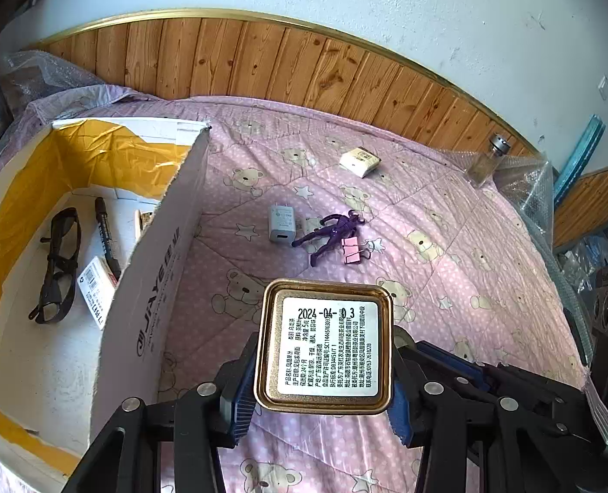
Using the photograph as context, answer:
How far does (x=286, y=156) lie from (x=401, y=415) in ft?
1.455

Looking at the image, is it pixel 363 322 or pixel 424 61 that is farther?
pixel 424 61

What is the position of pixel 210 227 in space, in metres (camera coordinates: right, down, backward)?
(-0.112, -0.024, -0.305)

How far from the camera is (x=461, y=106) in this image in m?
0.567

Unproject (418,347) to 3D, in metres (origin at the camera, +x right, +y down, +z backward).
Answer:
(0.072, 0.063, -0.148)

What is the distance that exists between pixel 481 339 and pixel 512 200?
2.516 feet

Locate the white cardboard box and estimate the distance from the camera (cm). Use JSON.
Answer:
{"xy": [155, 286], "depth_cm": 16.2}

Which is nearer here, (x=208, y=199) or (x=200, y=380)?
(x=200, y=380)

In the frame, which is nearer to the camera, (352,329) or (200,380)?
(352,329)

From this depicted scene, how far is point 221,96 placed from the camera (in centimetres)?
53.3

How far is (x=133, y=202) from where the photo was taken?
0.293 m

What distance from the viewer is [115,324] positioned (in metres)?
0.102

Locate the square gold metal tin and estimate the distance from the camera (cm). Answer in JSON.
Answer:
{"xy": [326, 347], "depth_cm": 8.3}

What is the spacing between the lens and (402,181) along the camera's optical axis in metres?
0.510

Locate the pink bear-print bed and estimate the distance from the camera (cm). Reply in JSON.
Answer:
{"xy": [449, 279], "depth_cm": 36.0}

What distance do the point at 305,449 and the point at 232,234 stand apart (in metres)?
0.242

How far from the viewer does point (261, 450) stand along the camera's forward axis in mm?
169

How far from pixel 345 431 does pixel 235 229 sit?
9.88 inches

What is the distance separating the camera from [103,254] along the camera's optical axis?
23.5 centimetres

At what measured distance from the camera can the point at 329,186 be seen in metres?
0.420
